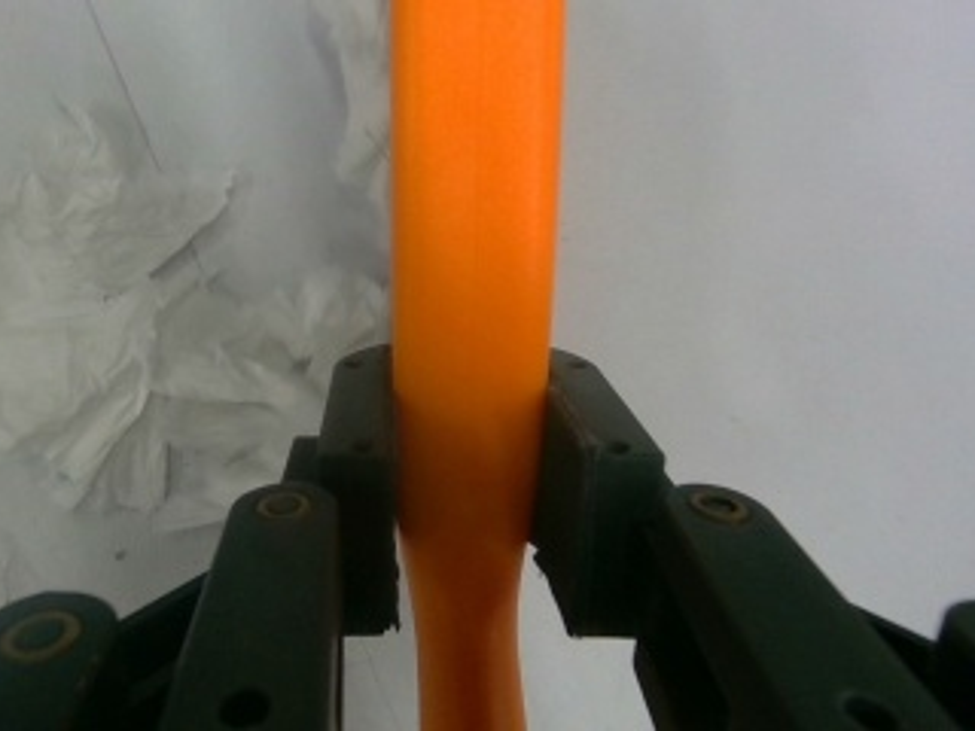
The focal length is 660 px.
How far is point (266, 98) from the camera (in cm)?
16.1
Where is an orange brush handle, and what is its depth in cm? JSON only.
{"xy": [476, 47], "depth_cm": 7.8}
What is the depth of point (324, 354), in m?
0.166
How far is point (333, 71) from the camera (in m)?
0.161
